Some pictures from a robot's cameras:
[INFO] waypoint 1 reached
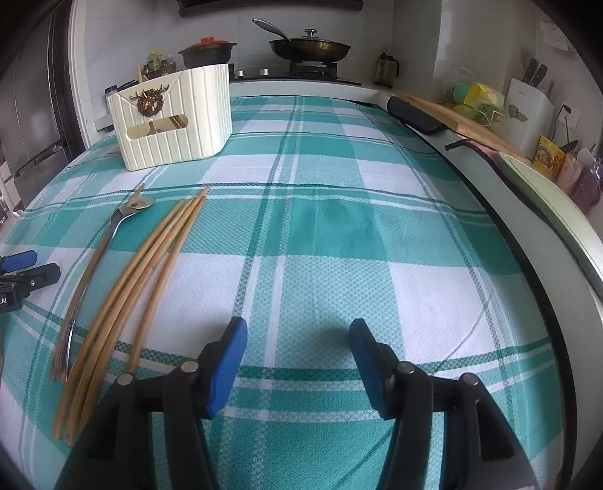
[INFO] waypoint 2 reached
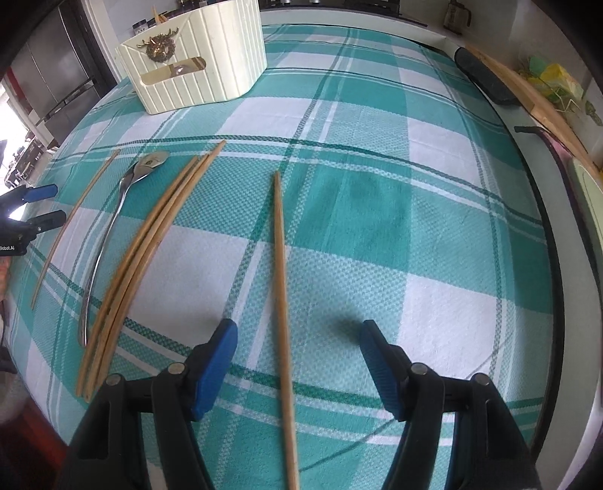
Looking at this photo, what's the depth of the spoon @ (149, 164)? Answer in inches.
6.9 in

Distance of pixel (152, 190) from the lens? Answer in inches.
6.6 in

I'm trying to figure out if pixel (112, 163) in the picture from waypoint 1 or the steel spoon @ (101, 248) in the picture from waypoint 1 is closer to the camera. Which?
The steel spoon @ (101, 248) in the picture from waypoint 1

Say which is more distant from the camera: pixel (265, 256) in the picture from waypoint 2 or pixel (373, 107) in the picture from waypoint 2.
Pixel (373, 107) in the picture from waypoint 2

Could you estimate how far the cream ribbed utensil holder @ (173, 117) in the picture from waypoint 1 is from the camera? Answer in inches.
8.4 in

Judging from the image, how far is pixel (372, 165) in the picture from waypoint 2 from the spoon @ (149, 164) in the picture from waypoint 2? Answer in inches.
7.9 in

